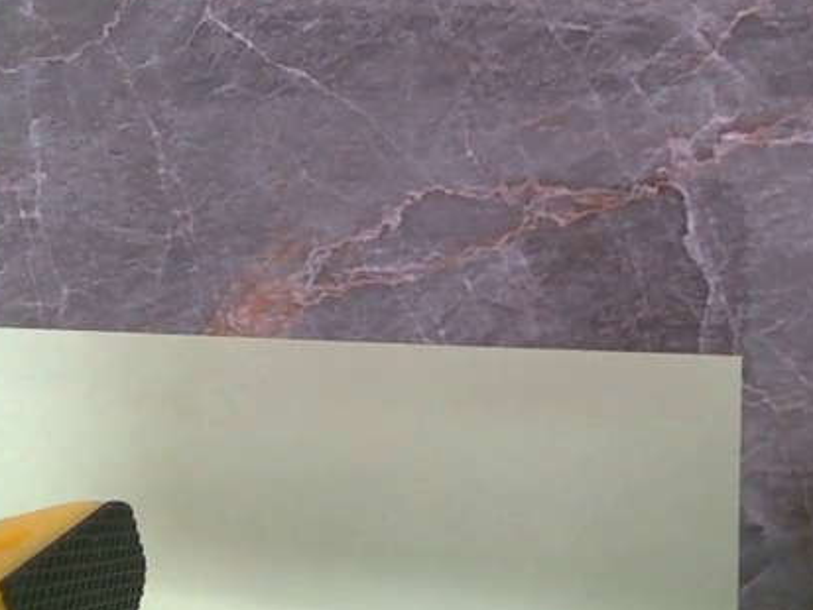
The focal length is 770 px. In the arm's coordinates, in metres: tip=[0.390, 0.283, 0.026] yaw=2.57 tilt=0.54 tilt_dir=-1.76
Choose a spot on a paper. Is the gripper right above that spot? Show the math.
Paper: at (404, 538)
Where the gripper would land: (501, 519)
Offset right in the image ≈ -0.013 m
Offset up in the image ≈ -0.004 m
Image right, in the arm's axes = (cos(yaw), sin(yaw)) = (cos(2.57), sin(2.57)) = (-0.841, 0.541)
Image up, in the arm's axes = (-sin(yaw), cos(yaw)) = (-0.541, -0.841)
Move = offset right × image right + offset up × image up = -0.013 × (-0.841, 0.541) + (-0.004) × (-0.541, -0.841) = (0.013, -0.004) m
New position = tip + move = (0.390, 0.283) + (0.013, -0.004) = (0.403, 0.279) m
Distance to move = √(0.013² + (-0.004)²) = 0.014 m
Lined up (within 0.02 m)? 0.014 < 0.02, so yes
